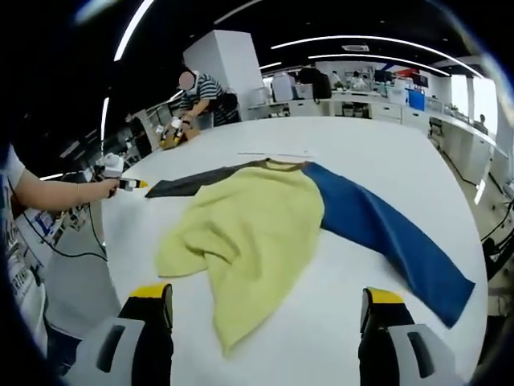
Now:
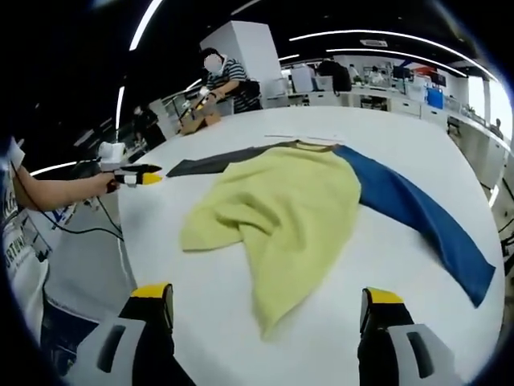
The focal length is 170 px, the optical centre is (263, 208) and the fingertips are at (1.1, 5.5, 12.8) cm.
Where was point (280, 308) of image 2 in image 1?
[236, 333]
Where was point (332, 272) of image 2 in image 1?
[286, 299]
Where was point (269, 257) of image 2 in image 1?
[228, 286]
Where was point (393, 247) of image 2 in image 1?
[353, 273]
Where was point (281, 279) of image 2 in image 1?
[237, 307]
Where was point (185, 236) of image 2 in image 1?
[159, 262]
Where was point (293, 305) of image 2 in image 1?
[248, 331]
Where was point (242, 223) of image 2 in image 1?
[207, 252]
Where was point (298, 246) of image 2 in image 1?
[255, 275]
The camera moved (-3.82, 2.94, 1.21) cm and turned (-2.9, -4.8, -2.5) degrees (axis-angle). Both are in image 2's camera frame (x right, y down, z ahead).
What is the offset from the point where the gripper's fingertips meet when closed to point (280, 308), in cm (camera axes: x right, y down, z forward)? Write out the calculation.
Match in image 1: (236, 333)
Lens distortion: too large to triangulate
Depth by eye ≈ 13.7 cm
Right of the camera ≈ 1.6 cm
Down from the camera ≈ 9.2 cm
Offset = (right, down, depth) − fingertips = (1.6, 9.2, 13.7) − (1.1, 5.5, 12.8) = (0.5, 3.7, 0.9) cm
Would closing now pinch that exact spot? no
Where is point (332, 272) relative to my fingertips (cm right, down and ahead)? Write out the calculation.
Match in image 1: (286, 299)
Lens distortion: too large to triangulate
Depth by eye ≈ 16.8 cm
Right of the camera ≈ 7.6 cm
Down from the camera ≈ 7.0 cm
Offset = (right, down, depth) − fingertips = (7.6, 7.0, 16.8) − (1.1, 5.5, 12.8) = (6.5, 1.5, 4.0) cm
Would closing now pinch that exact spot? no
